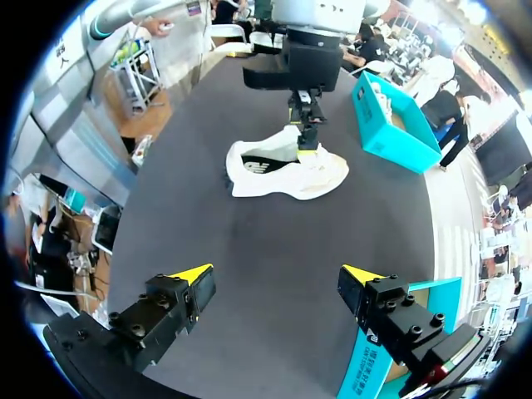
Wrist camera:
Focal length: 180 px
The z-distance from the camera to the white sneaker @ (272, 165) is 382 millimetres.
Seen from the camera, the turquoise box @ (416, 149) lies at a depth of 415 millimetres.
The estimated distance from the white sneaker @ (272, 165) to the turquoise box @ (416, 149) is 475 millimetres.
